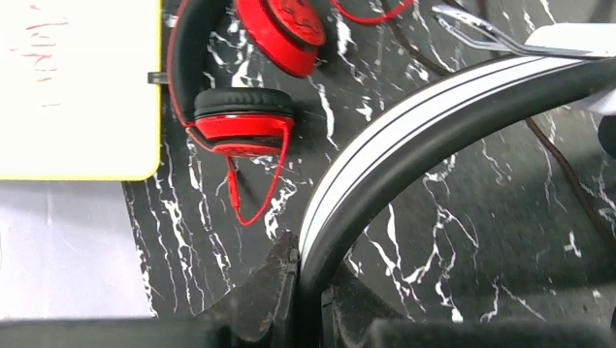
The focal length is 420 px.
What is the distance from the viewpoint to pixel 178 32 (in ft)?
1.471

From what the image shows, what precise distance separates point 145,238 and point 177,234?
6.8cm

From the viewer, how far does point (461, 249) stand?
31.9 centimetres

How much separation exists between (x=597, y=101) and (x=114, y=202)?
605 mm

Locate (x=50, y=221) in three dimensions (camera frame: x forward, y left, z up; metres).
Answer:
(0.528, 0.324, -0.060)

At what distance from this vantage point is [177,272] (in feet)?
1.722

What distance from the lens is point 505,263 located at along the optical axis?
301 mm

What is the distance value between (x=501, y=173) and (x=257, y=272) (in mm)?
251

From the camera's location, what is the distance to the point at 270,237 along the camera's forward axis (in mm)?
432

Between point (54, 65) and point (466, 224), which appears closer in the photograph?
point (466, 224)

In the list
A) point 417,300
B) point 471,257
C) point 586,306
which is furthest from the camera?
point 417,300

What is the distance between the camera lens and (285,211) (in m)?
0.420

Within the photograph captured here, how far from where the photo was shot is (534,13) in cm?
28.8

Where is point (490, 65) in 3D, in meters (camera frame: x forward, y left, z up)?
(0.100, -0.043, 0.026)

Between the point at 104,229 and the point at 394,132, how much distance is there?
1.881ft

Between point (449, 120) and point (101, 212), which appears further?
point (101, 212)

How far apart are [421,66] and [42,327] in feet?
1.104

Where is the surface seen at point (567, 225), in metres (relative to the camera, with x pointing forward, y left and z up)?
(0.278, -0.176, -0.035)

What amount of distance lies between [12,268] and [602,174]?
58.5 centimetres

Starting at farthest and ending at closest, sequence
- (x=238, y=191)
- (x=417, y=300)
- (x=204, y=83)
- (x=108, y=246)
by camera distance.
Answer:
(x=108, y=246)
(x=204, y=83)
(x=238, y=191)
(x=417, y=300)

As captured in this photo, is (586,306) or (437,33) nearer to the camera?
(586,306)

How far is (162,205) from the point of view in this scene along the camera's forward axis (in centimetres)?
53.5

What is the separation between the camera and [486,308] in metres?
0.309
